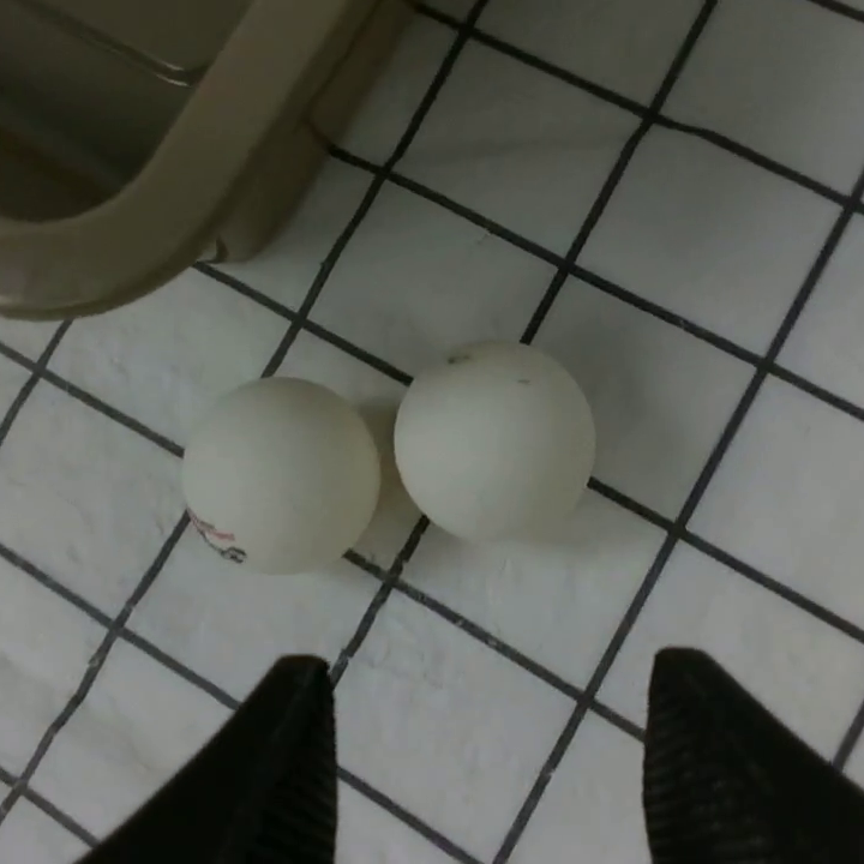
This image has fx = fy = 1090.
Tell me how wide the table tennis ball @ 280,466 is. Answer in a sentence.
Width-wise, the table tennis ball @ 280,466 comes in at 3.8 centimeters.

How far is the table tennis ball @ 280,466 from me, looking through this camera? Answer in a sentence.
In this image, the depth of the table tennis ball @ 280,466 is roughly 20.6 centimeters.

